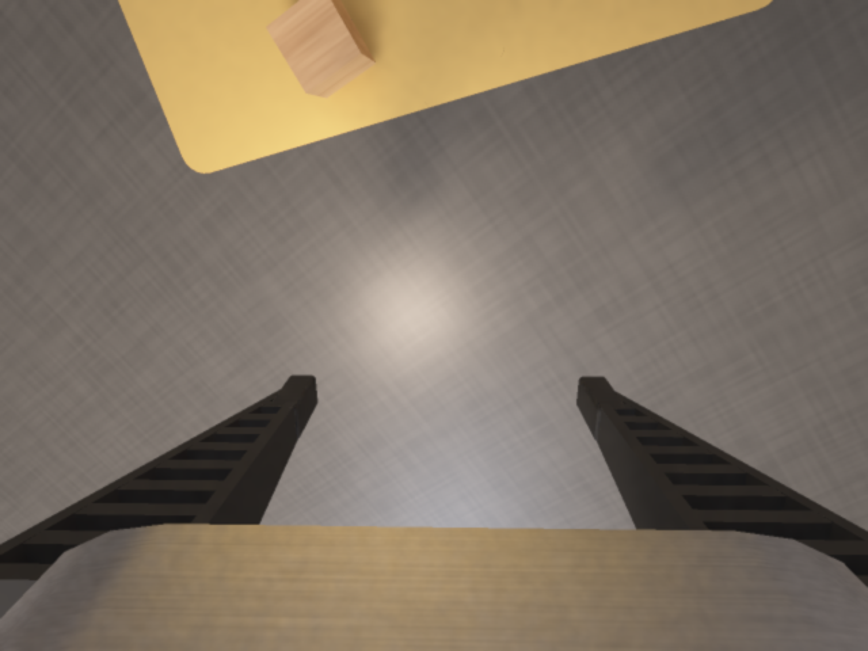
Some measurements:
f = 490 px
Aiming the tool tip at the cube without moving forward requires 54 millimeters to the left and 118 millimeters up.
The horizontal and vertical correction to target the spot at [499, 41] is 23 millimeters to the right and 123 millimeters up.
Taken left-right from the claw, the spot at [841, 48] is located 169 millimeters to the right.
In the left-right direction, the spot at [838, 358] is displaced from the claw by 207 millimeters to the right.
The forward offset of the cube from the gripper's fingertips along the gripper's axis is 83 millimeters.
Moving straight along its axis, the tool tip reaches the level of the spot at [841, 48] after 94 millimeters.
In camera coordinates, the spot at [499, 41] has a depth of 224 millimeters.
